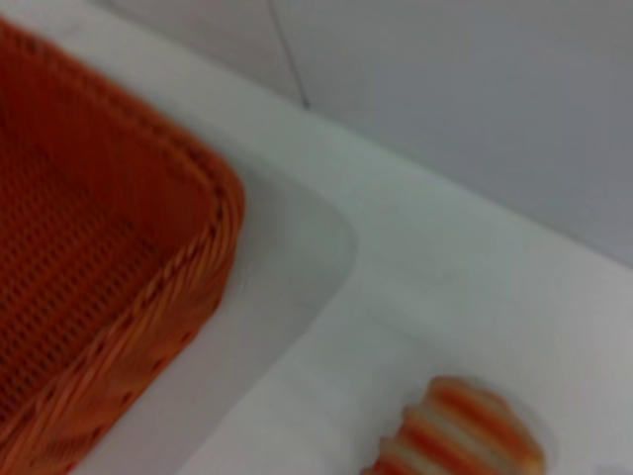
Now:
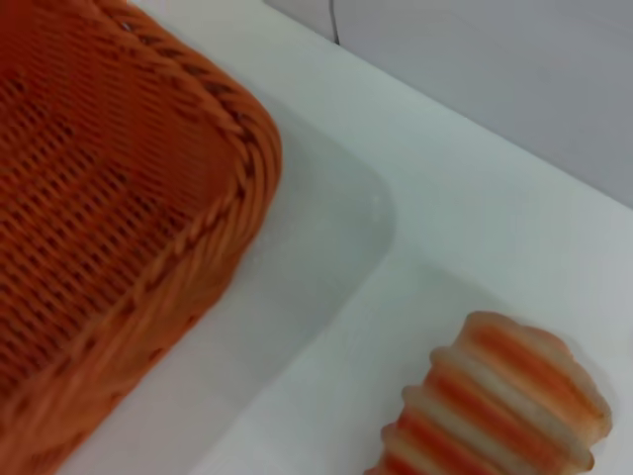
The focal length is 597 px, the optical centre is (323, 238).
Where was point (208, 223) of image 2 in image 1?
[188, 254]
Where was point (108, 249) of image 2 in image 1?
[121, 282]
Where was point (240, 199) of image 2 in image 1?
[212, 236]
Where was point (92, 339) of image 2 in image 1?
[102, 344]
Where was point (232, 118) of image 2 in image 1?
[207, 176]
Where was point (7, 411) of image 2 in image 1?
[39, 398]
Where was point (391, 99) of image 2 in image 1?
[353, 150]
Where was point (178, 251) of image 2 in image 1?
[166, 277]
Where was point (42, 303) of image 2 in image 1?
[67, 328]
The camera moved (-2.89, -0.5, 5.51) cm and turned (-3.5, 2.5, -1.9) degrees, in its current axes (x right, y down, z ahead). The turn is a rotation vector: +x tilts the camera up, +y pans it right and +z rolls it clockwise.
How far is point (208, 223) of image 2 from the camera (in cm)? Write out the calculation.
Match in image 1: (188, 254)
Lens distortion: small
Corrected for the turn = (188, 254) rotated by (3.5, -2.5, 1.9) degrees = (160, 213)
Disparity in x = 160 - 208 = -48 px
Pixels from centre = 160 - 323 = -163 px
Depth = (focal length * move right - pixels from centre * move ahead) / disparity = (597 * (-2.89) - (-163) * 5.51) / (-48) = (-1725.33 - (-898.13)) / (-48) = -827.2 / (-48) = 17.2 cm
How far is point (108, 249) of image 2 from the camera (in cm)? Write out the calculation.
Match in image 1: (121, 282)
Lens distortion: small
Corrected for the turn = (121, 282) rotated by (3.5, -2.5, 1.9) degrees = (91, 239)
Disparity in x = 91 - 108 = -17 px
Pixels from centre = 91 - 323 = -232 px
Depth = (focal length * move right - pixels from centre * move ahead) / disparity = (597 * (-2.89) - (-232) * 5.51) / (-17) = (-1725.33 - (-1278.32)) / (-17) = -447.01 / (-17) = 26.3 cm
